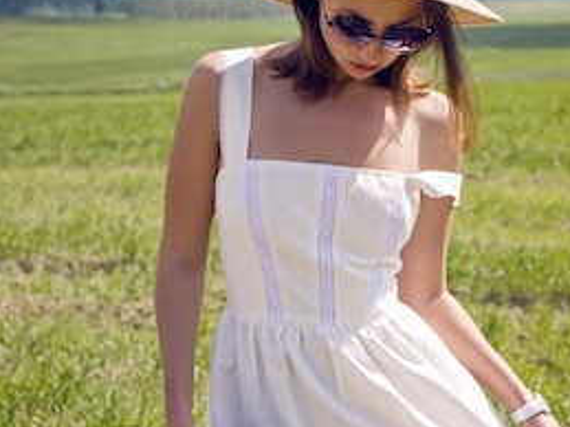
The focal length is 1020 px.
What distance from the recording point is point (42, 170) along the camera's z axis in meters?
14.5

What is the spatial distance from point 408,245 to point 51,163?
1384cm

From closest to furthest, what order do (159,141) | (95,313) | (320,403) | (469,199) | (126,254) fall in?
(320,403) → (95,313) → (126,254) → (469,199) → (159,141)

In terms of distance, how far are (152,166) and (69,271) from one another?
7109 mm

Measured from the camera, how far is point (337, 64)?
2.26m

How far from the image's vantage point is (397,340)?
88.1 inches

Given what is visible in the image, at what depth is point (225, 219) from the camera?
2177mm

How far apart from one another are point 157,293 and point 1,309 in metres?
5.00

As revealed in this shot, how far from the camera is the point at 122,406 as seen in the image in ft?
16.4

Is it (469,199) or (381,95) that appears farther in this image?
(469,199)

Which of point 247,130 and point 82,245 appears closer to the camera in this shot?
point 247,130

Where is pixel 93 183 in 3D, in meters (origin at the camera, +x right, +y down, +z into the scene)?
(-2.35, -0.36, 12.81)

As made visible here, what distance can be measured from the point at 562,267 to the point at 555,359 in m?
2.05

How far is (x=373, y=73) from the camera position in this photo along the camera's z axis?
2.26 meters

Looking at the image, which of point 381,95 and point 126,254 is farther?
point 126,254

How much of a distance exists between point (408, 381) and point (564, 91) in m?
28.1

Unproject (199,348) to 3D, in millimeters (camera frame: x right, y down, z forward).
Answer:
(-502, 797, 6049)

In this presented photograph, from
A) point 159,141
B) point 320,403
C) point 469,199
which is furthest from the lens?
point 159,141

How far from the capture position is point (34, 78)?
4610 cm

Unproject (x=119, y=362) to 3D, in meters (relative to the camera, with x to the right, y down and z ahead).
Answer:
(-0.93, 0.84, 5.82)

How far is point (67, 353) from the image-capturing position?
19.2 ft

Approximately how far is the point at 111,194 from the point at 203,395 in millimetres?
7015

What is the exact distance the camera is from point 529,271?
7821 mm
